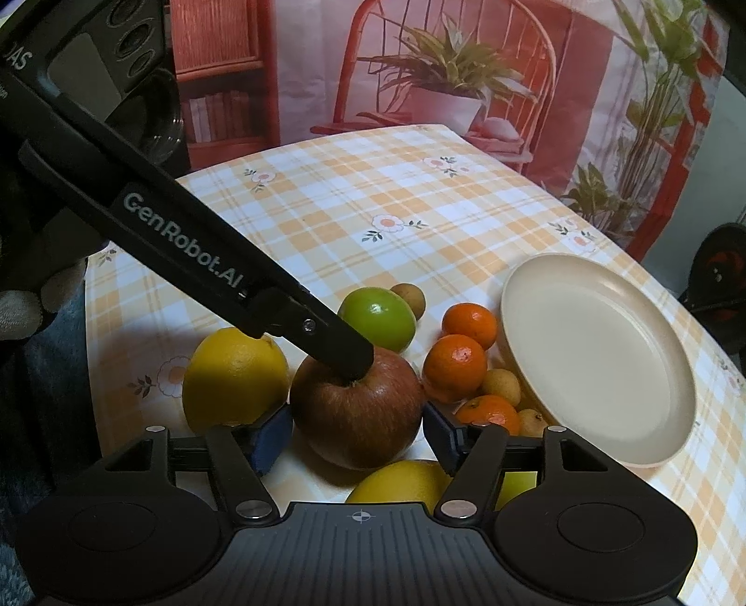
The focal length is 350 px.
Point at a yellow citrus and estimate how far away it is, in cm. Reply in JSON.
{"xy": [235, 377], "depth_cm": 15.2}
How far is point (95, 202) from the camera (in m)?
0.054
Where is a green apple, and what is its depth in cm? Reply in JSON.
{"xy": [377, 316], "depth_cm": 19.2}
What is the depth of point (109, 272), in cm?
26.4
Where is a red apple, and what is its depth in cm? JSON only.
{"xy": [359, 409], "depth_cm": 12.3}
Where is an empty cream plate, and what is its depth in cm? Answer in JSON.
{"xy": [592, 354], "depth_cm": 22.6}
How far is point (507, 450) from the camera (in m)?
0.088
